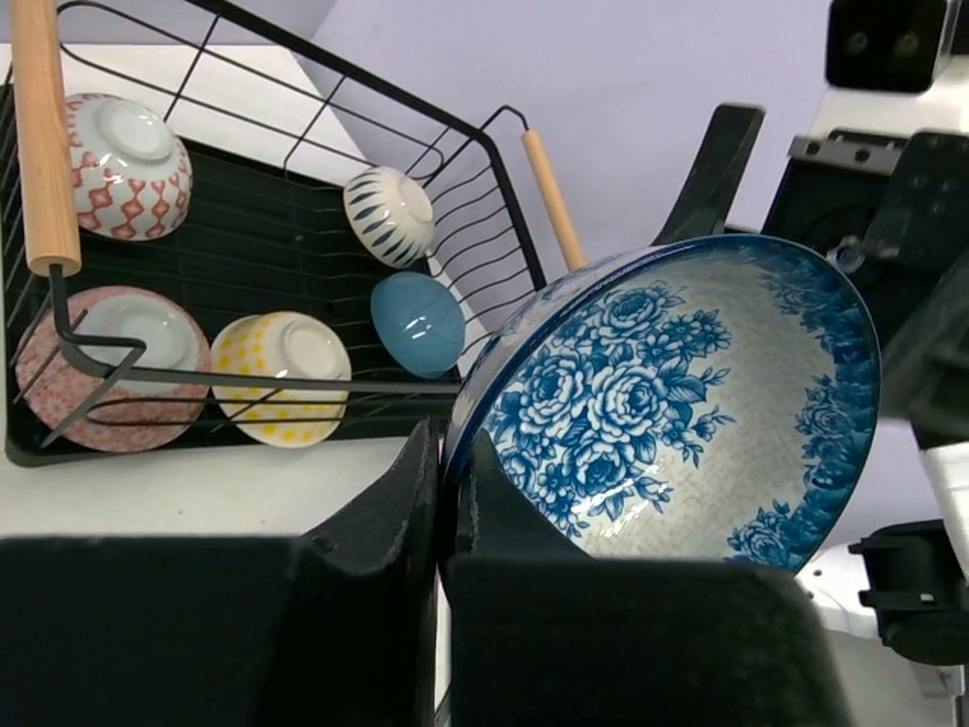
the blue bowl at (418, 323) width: 11.2cm
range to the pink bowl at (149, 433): 38.3cm
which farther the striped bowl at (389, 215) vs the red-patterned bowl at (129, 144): the striped bowl
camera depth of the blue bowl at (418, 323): 58.3cm
